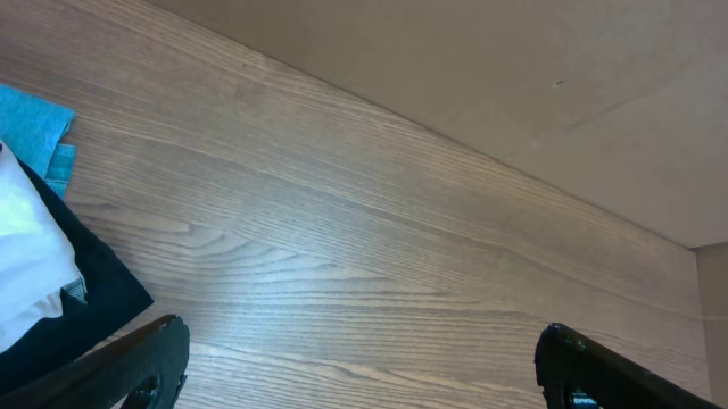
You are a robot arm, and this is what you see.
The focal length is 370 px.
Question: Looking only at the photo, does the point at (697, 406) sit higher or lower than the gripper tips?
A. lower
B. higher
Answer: A

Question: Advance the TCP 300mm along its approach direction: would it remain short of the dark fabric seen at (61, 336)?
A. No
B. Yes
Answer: A

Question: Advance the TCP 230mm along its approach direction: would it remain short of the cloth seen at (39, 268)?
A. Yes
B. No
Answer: B

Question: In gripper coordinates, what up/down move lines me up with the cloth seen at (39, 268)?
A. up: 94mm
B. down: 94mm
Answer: B

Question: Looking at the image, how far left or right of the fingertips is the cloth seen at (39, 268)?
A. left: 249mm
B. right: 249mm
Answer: A

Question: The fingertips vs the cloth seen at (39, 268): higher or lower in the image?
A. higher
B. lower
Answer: B

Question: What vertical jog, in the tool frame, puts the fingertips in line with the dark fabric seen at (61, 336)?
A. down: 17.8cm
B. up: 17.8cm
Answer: A

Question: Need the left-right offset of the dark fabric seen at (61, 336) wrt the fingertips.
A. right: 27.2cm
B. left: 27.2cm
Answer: B

